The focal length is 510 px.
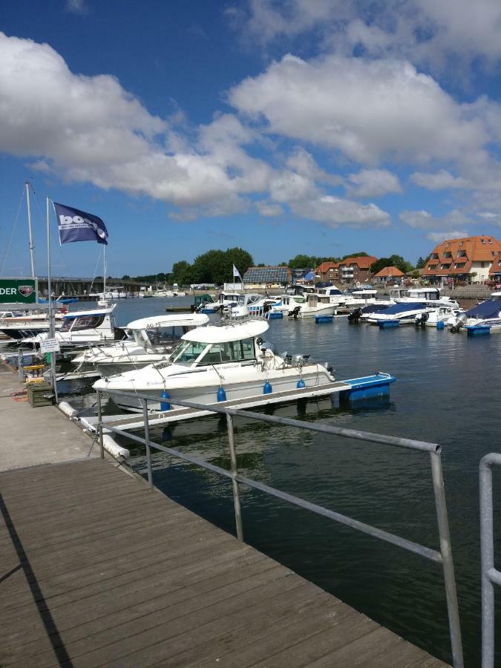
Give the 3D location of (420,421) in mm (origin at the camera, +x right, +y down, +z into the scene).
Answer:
(5737, 2944, 17141)

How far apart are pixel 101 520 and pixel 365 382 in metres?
15.4

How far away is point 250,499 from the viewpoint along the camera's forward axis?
1060 centimetres

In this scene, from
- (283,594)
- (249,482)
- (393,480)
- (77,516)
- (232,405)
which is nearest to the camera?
(283,594)

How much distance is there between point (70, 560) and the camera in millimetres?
4707

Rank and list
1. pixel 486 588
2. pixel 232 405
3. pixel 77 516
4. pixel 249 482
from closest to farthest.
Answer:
pixel 486 588
pixel 249 482
pixel 77 516
pixel 232 405

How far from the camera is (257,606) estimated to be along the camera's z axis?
375 centimetres

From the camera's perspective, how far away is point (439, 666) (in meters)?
3.07

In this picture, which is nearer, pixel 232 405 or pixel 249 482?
pixel 249 482

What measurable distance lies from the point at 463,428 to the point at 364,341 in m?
26.2

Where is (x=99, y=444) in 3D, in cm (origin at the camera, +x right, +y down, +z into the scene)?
(-284, 207, 954)

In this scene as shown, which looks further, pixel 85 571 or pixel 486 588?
pixel 85 571

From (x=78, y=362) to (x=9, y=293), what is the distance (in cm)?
885

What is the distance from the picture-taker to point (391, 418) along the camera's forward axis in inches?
693

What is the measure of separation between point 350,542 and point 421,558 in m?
1.16

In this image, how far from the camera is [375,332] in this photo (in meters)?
47.9

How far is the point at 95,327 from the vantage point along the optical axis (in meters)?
32.2

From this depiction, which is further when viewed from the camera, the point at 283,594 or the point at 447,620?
the point at 447,620

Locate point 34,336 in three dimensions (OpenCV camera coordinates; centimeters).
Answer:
(-1513, 18, 3556)

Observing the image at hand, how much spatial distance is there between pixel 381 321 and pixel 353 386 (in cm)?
3455

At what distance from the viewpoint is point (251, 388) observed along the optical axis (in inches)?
708

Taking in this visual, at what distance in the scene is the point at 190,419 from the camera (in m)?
17.2

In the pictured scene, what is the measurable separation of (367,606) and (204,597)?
4.11m
